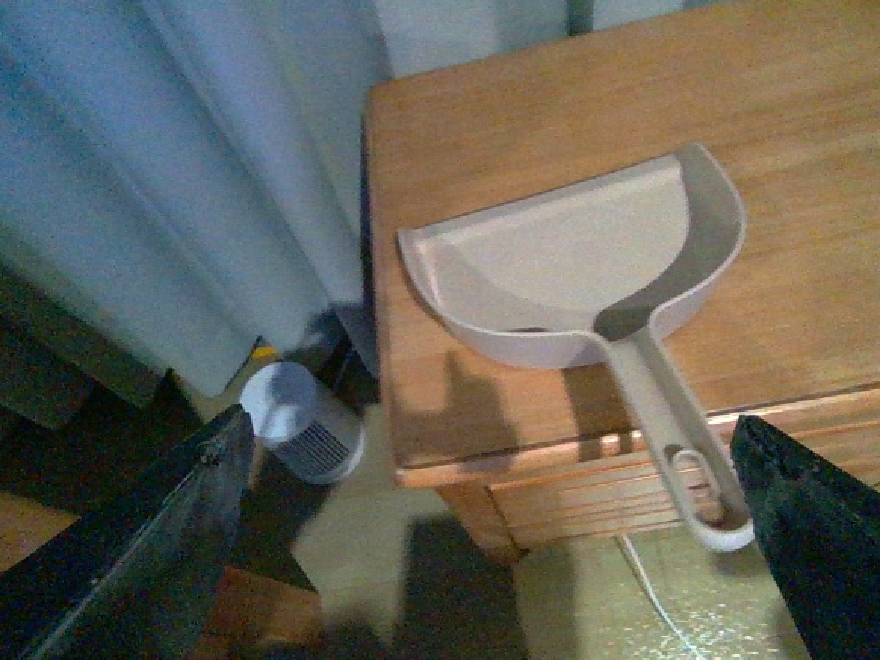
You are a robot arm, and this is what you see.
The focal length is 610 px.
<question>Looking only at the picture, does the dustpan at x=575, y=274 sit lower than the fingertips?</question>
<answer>No</answer>
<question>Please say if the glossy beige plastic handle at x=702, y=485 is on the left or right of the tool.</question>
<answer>right</answer>
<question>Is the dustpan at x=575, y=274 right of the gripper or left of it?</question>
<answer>right</answer>
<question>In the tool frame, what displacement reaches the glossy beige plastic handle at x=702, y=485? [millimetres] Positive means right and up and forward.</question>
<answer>113, -141, 120</answer>
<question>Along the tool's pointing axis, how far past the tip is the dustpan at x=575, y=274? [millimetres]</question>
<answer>303</answer>
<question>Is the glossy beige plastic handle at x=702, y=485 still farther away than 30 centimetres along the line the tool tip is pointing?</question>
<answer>No</answer>
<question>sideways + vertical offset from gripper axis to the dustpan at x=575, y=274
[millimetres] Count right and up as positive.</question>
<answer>89, -126</answer>
